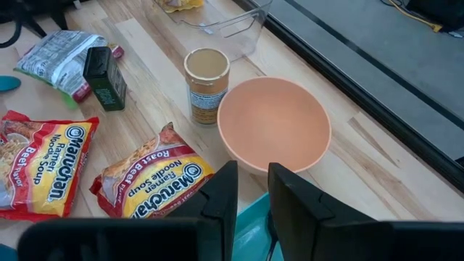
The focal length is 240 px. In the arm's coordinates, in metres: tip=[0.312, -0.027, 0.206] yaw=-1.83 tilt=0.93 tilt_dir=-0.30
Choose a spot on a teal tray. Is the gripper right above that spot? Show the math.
Teal tray: pixel (251, 240)
Going straight down, the gripper lands at: (228, 241)
Error right in the picture ≈ 0.028 m
Error up in the picture ≈ 0.000 m
Picture right, in the arm's axes = (cos(yaw), sin(yaw)) = (cos(-1.83), sin(-1.83)) = (-0.256, -0.967)
Picture up, in the arm's axes = (-sin(yaw), cos(yaw)) = (0.967, -0.256)
Move = error right * picture right + error up * picture up = 0.028 * (-0.256, -0.967) + 0.000 * (0.967, -0.256) = (-0.007, -0.027) m
New position = tip + move = (0.312, -0.027) + (-0.007, -0.027) = (0.305, -0.054) m
Distance to move = sqrt((-0.007)^2 + (-0.027)^2) = 0.028 m
Lined up (within 0.02 m)? 0.028 >= 0.02, so no
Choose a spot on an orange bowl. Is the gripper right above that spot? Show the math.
Orange bowl: pixel (274, 123)
Going straight down, the gripper lands at: (228, 241)
Error right in the picture ≈ 0.067 m
Error up in the picture ≈ 0.167 m
Picture right, in the arm's axes = (cos(yaw), sin(yaw)) = (cos(-1.83), sin(-1.83)) = (-0.256, -0.967)
Picture up, in the arm's axes = (-sin(yaw), cos(yaw)) = (0.967, -0.256)
Move = error right * picture right + error up * picture up = 0.067 * (-0.256, -0.967) + 0.167 * (0.967, -0.256) = (0.144, -0.108) m
New position = tip + move = (0.312, -0.027) + (0.144, -0.108) = (0.456, -0.135) m
Distance to move = sqrt(0.144^2 + (-0.108)^2) = 0.180 m
Lined up (within 0.02 m)? 0.180 >= 0.02, so no
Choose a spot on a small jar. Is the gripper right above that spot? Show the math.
Small jar: pixel (206, 64)
Going straight down, the gripper lands at: (228, 241)
Error right in the picture ≈ -0.037 m
Error up in the picture ≈ 0.195 m
Picture right, in the arm's axes = (cos(yaw), sin(yaw)) = (cos(-1.83), sin(-1.83)) = (-0.256, -0.967)
Picture up, in the arm's axes = (-sin(yaw), cos(yaw)) = (0.967, -0.256)
Move = error right * picture right + error up * picture up = -0.037 * (-0.256, -0.967) + 0.195 * (0.967, -0.256) = (0.198, -0.014) m
New position = tip + move = (0.312, -0.027) + (0.198, -0.014) = (0.510, -0.041) m
Distance to move = sqrt(0.198^2 + (-0.014)^2) = 0.198 m
Lined up (within 0.02 m)? 0.198 >= 0.02, so no
